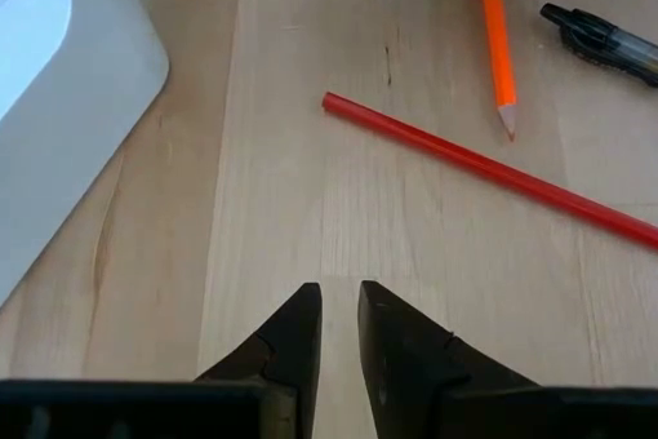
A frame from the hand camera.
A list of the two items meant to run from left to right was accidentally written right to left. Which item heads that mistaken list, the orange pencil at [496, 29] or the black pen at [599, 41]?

the black pen

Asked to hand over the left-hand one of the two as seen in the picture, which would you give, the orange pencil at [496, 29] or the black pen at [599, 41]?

the orange pencil

